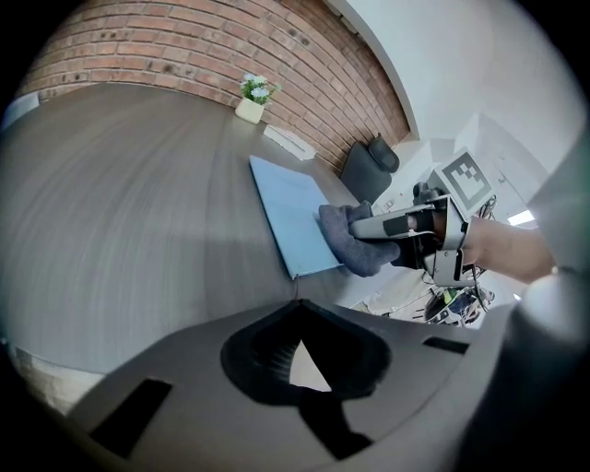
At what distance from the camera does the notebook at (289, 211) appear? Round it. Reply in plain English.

The notebook at (289, 211) sits about 18 cm away.

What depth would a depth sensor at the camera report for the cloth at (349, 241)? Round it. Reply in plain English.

Depth: 17 cm.

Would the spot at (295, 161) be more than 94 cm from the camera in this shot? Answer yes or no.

no

